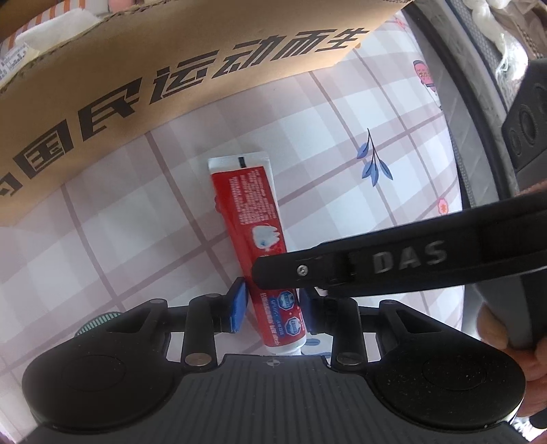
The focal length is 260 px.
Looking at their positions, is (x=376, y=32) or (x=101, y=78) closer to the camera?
(x=101, y=78)

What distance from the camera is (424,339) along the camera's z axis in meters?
0.064

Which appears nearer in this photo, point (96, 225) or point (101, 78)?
point (101, 78)

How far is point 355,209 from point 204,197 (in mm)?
115

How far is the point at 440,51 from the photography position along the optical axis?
379mm

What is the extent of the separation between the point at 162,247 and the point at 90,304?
0.219ft

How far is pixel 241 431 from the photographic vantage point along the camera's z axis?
0.125 ft

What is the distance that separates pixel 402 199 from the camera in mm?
213

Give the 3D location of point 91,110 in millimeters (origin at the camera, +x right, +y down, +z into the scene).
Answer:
(-82, -51, 84)

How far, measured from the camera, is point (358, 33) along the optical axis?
0.139 metres

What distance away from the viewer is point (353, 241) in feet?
0.235

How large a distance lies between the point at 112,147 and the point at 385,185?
21.3cm

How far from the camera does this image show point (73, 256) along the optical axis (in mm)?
130

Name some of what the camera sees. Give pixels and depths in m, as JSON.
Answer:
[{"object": "cloth", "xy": [342, 136], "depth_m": 0.197}, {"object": "cardboard box", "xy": [170, 81], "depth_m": 0.105}]

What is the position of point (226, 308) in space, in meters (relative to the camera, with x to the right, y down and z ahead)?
(-0.021, 0.036, 0.106)

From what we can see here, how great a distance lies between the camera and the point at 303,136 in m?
0.186

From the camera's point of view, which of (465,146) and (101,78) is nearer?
(101,78)

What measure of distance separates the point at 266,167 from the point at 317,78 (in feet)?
0.334
